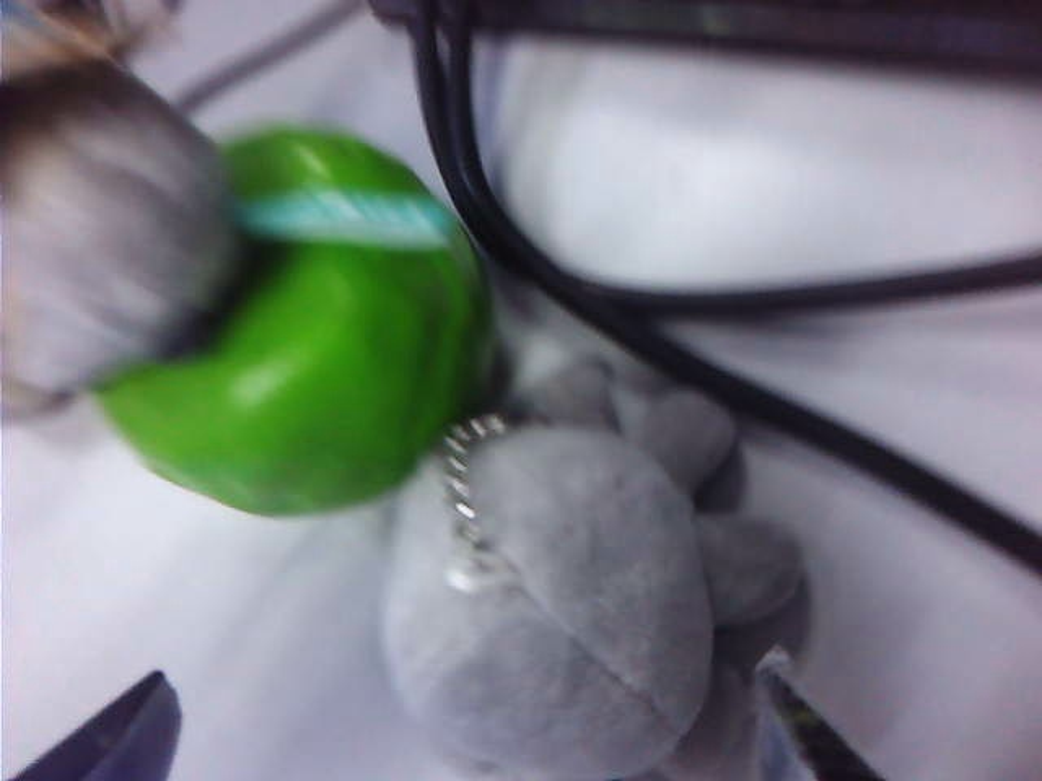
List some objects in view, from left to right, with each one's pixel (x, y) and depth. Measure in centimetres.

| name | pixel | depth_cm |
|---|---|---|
| black cable | [285, 43] | 24.6 |
| green ball | [360, 326] | 12.4 |
| black cable | [446, 108] | 18.5 |
| gray plush toy | [557, 593] | 10.9 |
| black cable | [993, 275] | 14.3 |

